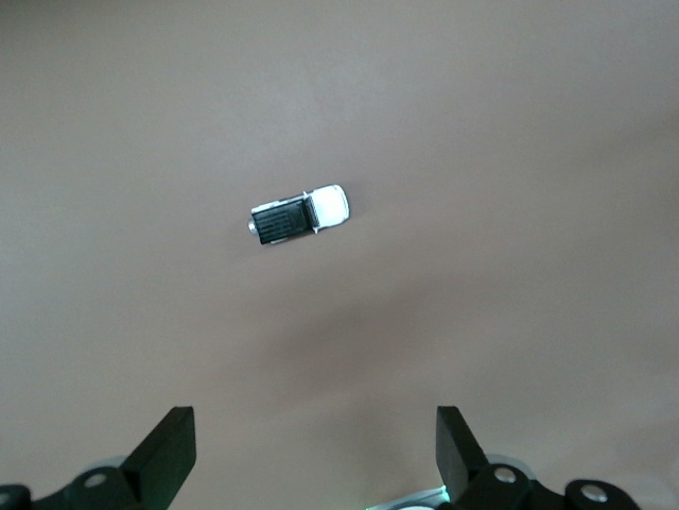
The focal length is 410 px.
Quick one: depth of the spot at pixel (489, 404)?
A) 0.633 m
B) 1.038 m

A

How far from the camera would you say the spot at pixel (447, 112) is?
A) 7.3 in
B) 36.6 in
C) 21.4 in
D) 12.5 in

C

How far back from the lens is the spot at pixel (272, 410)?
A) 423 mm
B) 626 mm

B

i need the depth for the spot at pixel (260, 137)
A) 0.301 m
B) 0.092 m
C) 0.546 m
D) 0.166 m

C

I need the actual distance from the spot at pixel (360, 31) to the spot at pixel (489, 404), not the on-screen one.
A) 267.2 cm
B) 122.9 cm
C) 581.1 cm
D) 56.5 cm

D

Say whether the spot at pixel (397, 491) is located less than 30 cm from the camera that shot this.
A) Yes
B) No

B

